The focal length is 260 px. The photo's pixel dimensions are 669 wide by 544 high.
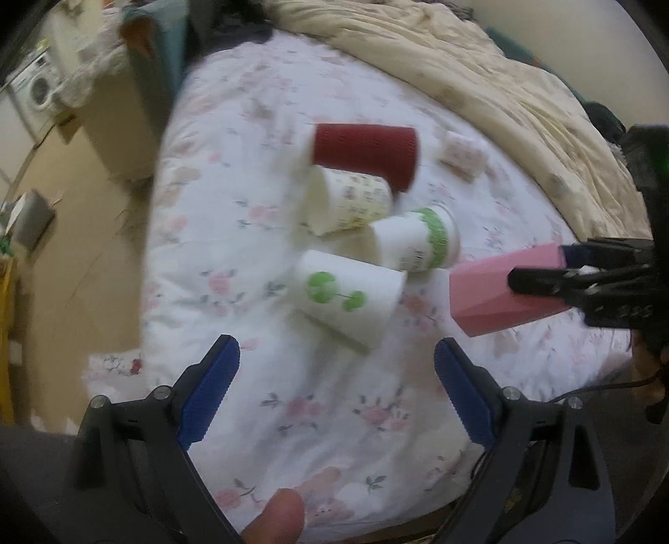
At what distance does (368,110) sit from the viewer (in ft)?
1.299

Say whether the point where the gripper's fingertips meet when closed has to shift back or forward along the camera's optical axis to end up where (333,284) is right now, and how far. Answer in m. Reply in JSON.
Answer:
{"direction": "forward", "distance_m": 0.062}

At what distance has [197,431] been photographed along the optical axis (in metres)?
0.067

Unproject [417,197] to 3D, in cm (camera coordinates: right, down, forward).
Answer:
(11.0, -9.5, 32.5)

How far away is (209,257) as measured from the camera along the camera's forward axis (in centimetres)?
23.0

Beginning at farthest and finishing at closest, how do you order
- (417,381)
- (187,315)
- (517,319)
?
(417,381)
(187,315)
(517,319)

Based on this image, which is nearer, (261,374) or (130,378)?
(261,374)

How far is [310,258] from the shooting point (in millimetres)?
208

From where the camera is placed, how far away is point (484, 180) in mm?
380

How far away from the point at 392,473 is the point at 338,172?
28.6 centimetres

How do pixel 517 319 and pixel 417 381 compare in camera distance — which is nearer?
pixel 517 319

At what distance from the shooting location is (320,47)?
0.502 meters

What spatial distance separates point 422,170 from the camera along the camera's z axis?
355mm

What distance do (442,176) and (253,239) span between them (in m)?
0.294

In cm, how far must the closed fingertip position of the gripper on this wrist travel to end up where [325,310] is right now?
6.6

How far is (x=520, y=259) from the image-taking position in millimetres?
150

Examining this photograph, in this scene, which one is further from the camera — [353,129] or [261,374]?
[353,129]

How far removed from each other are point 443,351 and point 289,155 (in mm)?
297

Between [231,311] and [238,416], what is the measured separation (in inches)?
3.77

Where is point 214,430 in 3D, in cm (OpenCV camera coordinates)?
(-9.5, 12.6, 15.5)

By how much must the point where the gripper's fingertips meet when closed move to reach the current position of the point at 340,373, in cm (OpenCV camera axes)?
(0.4, 5.7, 8.4)

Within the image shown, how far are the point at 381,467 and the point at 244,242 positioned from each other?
0.254 m

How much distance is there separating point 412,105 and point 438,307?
1.381ft

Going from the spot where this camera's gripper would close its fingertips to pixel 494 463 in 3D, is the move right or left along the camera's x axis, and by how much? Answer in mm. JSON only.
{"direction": "right", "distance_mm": 40}

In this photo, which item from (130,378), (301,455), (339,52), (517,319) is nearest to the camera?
(517,319)

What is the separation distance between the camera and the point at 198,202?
24.3cm

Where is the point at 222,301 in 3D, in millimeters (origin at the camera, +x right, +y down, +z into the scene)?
(-106, 31, 223)
